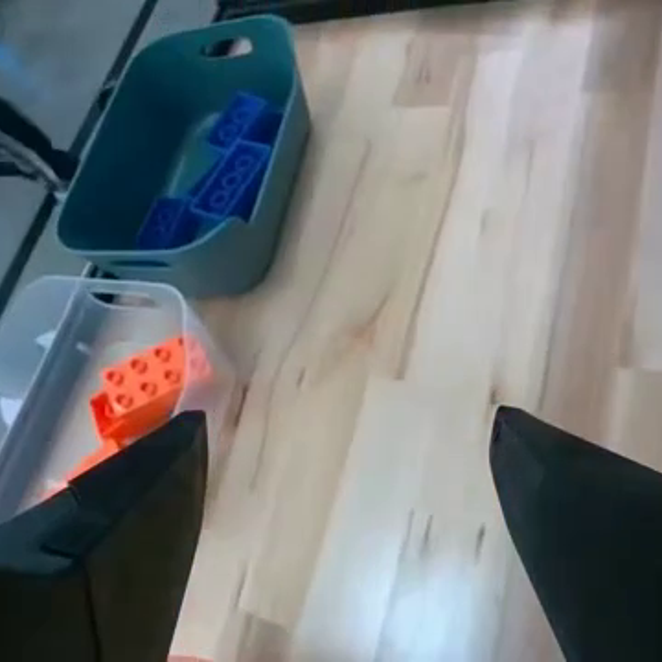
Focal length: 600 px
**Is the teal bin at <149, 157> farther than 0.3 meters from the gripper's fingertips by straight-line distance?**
yes

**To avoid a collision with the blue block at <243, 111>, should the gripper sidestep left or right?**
right

